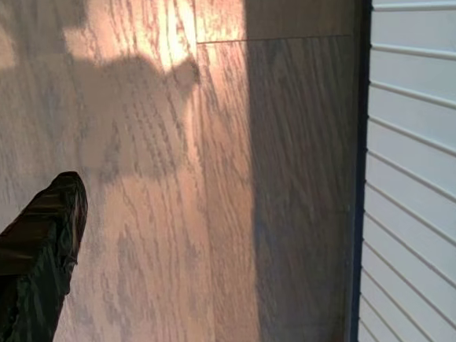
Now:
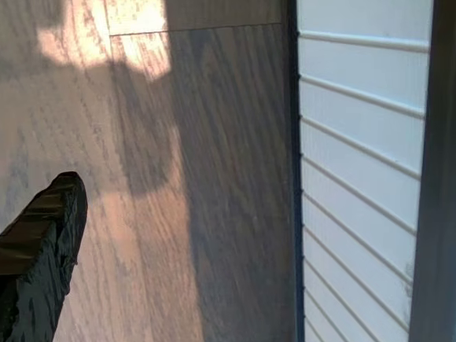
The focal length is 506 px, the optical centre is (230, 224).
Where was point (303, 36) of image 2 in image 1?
[375, 48]
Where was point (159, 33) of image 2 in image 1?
[238, 41]
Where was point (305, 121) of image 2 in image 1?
[372, 120]
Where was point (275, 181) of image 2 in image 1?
[331, 176]
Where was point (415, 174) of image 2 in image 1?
out of view
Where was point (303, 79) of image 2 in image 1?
[373, 84]
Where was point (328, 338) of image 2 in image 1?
[385, 308]
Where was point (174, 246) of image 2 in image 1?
[239, 231]
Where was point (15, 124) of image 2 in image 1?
[111, 117]
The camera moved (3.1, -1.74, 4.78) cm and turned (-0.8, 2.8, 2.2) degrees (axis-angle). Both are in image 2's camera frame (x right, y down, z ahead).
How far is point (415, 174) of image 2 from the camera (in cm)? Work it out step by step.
Match in image 1: out of view, so can't triangulate
Depth by eye ~ 16.3 cm
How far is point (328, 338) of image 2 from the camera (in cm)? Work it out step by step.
Match in image 1: (385, 308)
Lens distortion: small
Corrected for the turn = (385, 308) rotated by (0.8, -2.8, -2.2) degrees = (361, 294)
Disparity in y = 294 - 338 = -44 px
Pixels from centre = 294 - 224 = 70 px
Depth = (focal length * move down - pixels from centre * move ahead) / disparity = (506 * (-1.74) - 70 * 4.78) / (-44) = (-880.44 - 334.6) / (-44) = -1215.04 / (-44) = 27.6 cm
